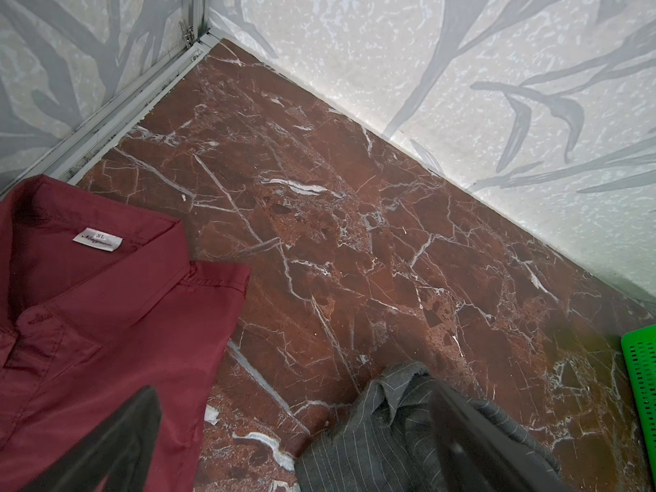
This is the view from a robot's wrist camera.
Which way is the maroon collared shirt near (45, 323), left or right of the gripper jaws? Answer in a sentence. Relative to the end effector, the maroon collared shirt falls on the left.
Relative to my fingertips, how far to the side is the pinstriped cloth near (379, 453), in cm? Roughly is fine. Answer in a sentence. The left/right gap between the gripper fingers and the pinstriped cloth measures 9 centimetres right.
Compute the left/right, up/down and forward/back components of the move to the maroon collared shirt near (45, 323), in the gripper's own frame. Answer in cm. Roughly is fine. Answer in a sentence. The fingertips will meet the maroon collared shirt near (45, 323) after a gripper-frame move of 19 centimetres left, 5 centimetres down and 10 centimetres forward.
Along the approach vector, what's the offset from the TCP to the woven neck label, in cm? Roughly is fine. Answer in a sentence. To be level with the woven neck label, the gripper must still advance 17 centimetres.
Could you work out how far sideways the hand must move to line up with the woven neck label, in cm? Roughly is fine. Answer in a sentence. To be in line with the woven neck label, the fingertips should slide 18 centimetres left.
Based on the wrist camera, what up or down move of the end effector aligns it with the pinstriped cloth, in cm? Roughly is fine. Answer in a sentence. Aligning the fingers with the pinstriped cloth, as seen in the wrist camera, takes a vertical move of 22 centimetres down.
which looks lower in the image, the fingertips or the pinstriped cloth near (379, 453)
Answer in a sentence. The pinstriped cloth near (379, 453) is lower in the image.
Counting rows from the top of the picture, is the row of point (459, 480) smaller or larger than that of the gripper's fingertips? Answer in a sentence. The row number is larger for point (459, 480).
